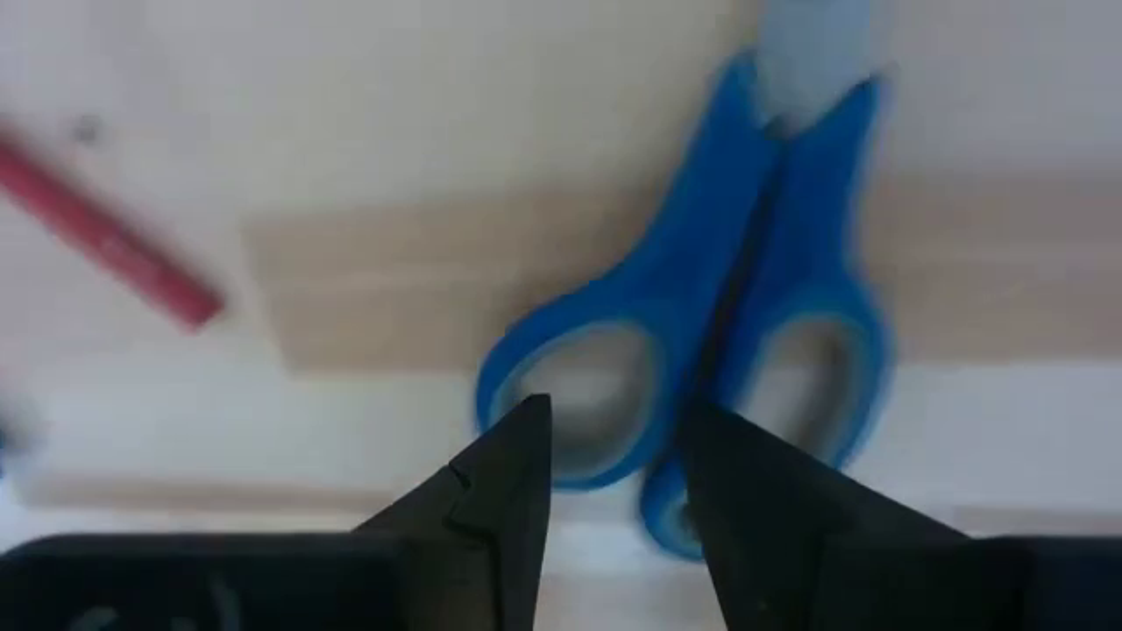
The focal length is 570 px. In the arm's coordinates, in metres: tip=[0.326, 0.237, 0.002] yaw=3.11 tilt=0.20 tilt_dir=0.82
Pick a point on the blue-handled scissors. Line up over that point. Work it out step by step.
Blue-handled scissors: at (703, 351)
Going straight down, the gripper lands at: (619, 381)
Gap right in the image ≈ 0.016 m
Gap up in the image ≈ 0.011 m
Image right, in the arm's axes = (cos(yaw), sin(yaw)) = (cos(3.11), sin(3.11)) = (-1.000, 0.032)
Image up, in the arm's axes = (-sin(yaw), cos(yaw)) = (-0.032, -1.000)
Move = gap right · image right + gap up · image up = 0.016 · (-1.000, 0.032) + 0.011 · (-0.032, -1.000) = (-0.016, -0.010) m
New position = tip + move = (0.326, 0.237) + (-0.016, -0.010) = (0.310, 0.227) m
Length of the move = √((-0.016)² + (-0.010)²) = 0.019 m
Lined up already (within 0.02 m)? 0.019 < 0.02, so yes
